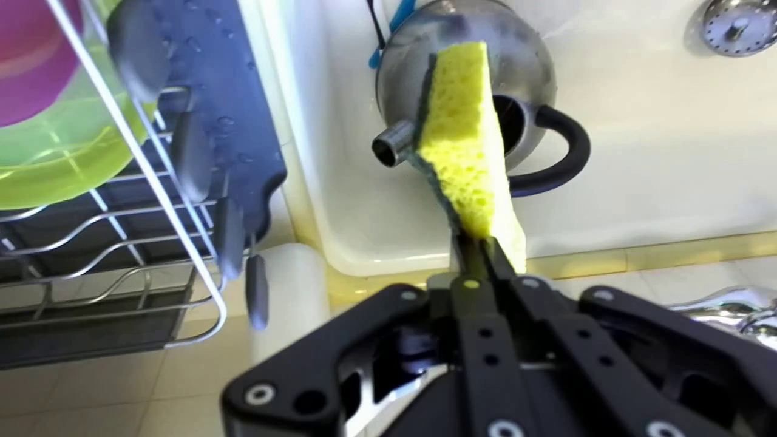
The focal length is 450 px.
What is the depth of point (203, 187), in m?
0.242
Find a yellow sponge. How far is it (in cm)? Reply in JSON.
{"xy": [461, 133], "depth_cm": 13.7}
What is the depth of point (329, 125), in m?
0.479
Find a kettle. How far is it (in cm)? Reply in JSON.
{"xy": [413, 54], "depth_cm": 44.8}
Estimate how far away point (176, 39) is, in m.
0.294
